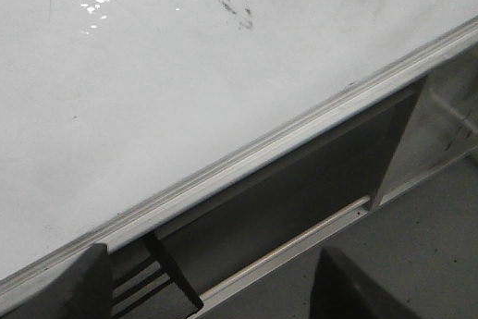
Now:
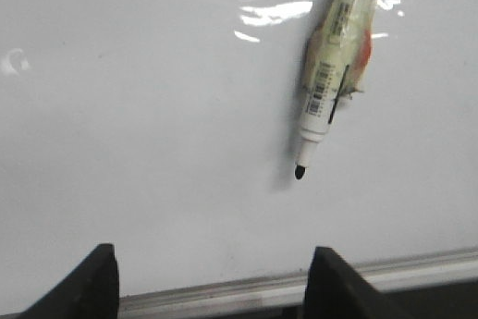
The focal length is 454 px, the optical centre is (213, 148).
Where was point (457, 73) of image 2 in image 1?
[178, 2]
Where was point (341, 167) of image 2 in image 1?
[116, 115]
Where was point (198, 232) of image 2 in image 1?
[7, 220]
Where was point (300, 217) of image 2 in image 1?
[99, 172]
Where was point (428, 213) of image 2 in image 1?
[207, 128]
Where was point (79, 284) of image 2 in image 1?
on the gripper
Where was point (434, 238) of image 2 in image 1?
[220, 147]
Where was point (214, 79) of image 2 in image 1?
out of view
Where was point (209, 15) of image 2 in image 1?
out of view
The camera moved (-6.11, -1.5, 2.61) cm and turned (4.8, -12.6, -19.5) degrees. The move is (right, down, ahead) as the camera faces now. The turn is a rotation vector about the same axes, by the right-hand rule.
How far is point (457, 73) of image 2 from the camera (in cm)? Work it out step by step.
In image 1: (178, 2)
Lens distortion: small
Without the rotation = (178, 2) rotated by (-4.8, 12.6, 19.5) degrees = (321, 54)
Parallax in x = 321 - 457 = -136 px
Pixels from centre = 321 - 213 = 108 px
Depth = (focal length * move right - pixels from centre * move ahead) / parallax = (454 * (-6.11) - 108 * 2.61) / (-136) = (-2773.94 - 281.88) / (-136) = -3055.82 / (-136) = 22.5 cm
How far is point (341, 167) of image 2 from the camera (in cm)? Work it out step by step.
In image 1: (116, 115)
Lens distortion: small
Without the rotation = (116, 115) rotated by (-4.8, 12.6, 19.5) degrees = (225, 140)
Parallax in x = 225 - 341 = -116 px
Pixels from centre = 225 - 213 = 12 px
Depth = (focal length * move right - pixels from centre * move ahead) / parallax = (454 * (-6.11) - 12 * 2.61) / (-116) = (-2773.94 - 31.32) / (-116) = -2805.26 / (-116) = 24.2 cm
